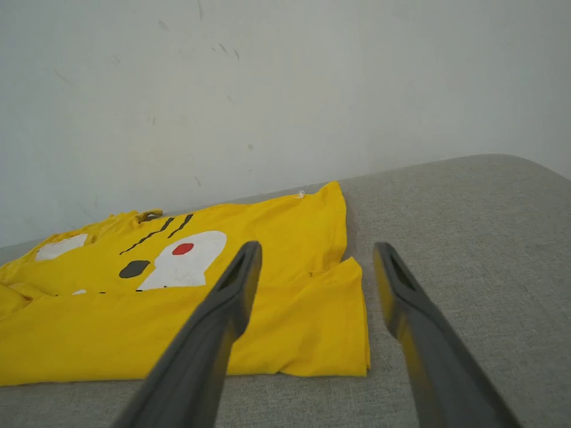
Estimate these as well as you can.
Q: Pick the nearer of the pale wall located at (297, 90) and point (158, 410).
(a) point (158, 410)
(b) the pale wall located at (297, 90)
A: a
Q: Pick the nearer of point (129, 220) and point (435, 268).
(a) point (129, 220)
(b) point (435, 268)
A: b
Q: Pick the nearer of point (405, 64) and point (53, 159).
(a) point (405, 64)
(b) point (53, 159)
A: a
Q: What depth does the camera see point (552, 260) at?
(a) 399 mm
(b) 213 mm
A: b
Q: distance camera point (316, 284)
(a) 155 mm
(b) 381 mm
(c) 243 mm
(d) 598 mm
A: c
